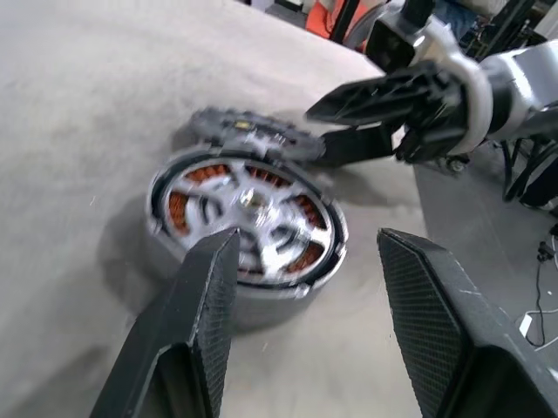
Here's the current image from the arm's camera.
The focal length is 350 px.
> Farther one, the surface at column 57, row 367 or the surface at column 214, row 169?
the surface at column 214, row 169
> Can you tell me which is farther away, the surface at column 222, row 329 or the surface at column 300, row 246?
the surface at column 300, row 246
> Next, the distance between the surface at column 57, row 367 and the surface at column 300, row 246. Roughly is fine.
4 inches
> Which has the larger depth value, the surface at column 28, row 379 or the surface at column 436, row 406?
the surface at column 28, row 379
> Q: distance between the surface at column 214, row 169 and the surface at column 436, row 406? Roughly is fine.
5 inches
